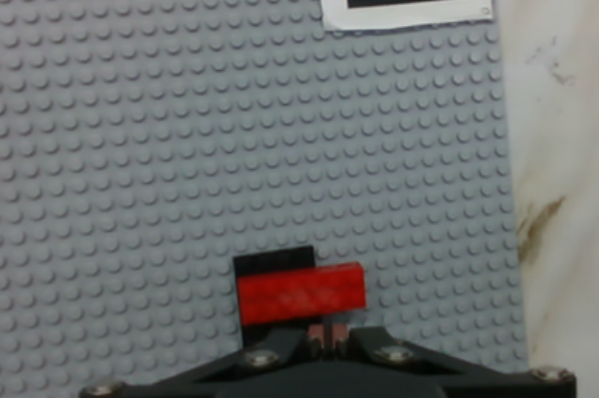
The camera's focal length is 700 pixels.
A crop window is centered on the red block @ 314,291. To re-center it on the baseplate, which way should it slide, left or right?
Left.

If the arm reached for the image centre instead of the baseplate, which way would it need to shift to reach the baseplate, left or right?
Left.

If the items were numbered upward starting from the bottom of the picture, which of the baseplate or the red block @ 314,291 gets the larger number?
The baseplate.

